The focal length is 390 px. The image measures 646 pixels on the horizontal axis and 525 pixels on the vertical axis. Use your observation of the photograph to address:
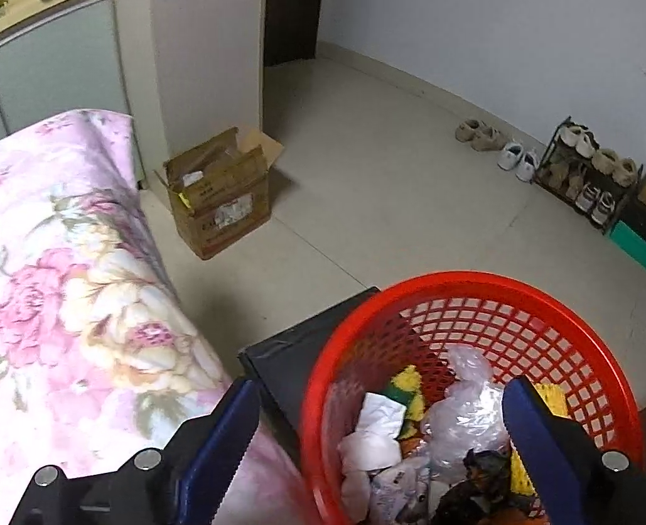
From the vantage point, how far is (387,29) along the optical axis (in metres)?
1.82

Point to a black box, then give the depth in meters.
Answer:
(285, 357), 0.386 meters

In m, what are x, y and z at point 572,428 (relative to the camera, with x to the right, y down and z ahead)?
(0.060, 0.040, 0.073)

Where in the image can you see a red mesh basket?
(316, 432)

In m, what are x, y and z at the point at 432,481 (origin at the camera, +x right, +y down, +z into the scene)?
(0.081, 0.170, 0.257)

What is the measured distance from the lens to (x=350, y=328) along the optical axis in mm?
204

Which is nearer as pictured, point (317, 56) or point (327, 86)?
point (327, 86)

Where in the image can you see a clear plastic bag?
(467,407)

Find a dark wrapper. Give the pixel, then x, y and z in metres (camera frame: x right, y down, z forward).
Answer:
(473, 502), at (0.092, 0.154, 0.200)

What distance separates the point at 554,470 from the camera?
2.66 inches

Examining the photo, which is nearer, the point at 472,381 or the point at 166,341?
the point at 166,341

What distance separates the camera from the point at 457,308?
0.25 m

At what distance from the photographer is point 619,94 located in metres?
1.14

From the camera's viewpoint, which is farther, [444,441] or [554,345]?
[444,441]

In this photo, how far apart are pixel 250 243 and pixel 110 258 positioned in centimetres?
93.8

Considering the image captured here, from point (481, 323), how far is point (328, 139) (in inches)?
55.10

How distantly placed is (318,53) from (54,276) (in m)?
2.42

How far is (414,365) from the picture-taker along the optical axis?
27.8 centimetres

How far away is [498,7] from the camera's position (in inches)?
52.38

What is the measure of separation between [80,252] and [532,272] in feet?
4.09

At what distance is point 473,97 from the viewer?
171.1 centimetres
